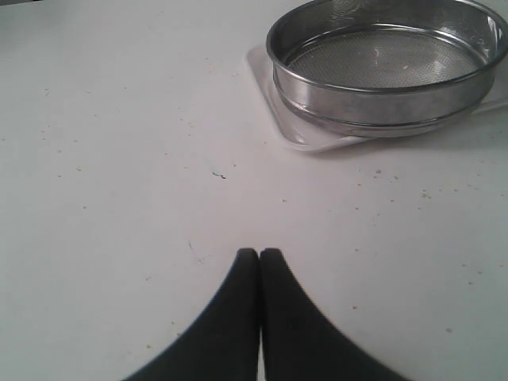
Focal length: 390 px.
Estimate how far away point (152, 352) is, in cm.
22.5
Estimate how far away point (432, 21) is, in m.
0.42
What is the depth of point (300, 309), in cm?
8.2
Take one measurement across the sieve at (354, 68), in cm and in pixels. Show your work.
Real size ≈ 16.8 cm
Endpoints: (274, 68), (494, 68)
Size in pixels = 494 - 274 = 220 px
